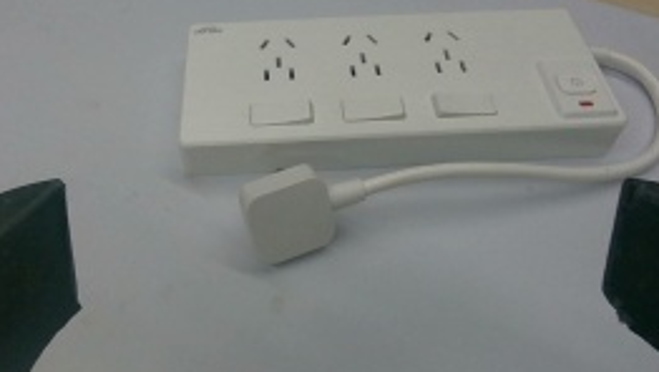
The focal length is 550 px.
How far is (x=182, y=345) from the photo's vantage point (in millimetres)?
221

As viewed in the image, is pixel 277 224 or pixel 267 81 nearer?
pixel 277 224

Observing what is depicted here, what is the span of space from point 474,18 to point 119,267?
22.6 cm

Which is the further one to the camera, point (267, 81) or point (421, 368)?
point (267, 81)

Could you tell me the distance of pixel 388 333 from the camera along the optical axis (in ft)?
0.753

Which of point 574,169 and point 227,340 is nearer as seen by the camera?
point 227,340

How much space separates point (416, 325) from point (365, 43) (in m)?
0.146

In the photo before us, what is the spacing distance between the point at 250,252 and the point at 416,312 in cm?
7.6

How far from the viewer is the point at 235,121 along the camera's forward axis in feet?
0.843

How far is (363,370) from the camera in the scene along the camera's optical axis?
220 mm

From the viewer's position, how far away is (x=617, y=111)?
271 mm

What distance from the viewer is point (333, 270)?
0.244 m

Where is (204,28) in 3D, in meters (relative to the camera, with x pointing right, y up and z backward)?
(-0.068, 0.086, -0.292)

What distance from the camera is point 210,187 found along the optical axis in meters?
0.264

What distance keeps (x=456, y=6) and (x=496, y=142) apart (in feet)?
0.403

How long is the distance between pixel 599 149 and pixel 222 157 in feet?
0.610

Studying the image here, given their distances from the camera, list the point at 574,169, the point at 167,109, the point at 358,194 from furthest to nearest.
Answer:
1. the point at 167,109
2. the point at 574,169
3. the point at 358,194

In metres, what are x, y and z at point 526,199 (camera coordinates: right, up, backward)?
(0.094, -0.006, -0.271)

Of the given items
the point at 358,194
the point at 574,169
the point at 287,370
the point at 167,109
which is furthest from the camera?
the point at 167,109

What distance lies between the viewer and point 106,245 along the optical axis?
0.243 metres

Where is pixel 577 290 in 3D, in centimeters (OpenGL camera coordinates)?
(10.6, -4.5, -24.5)

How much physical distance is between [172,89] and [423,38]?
14.1 centimetres

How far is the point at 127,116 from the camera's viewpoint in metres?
0.286
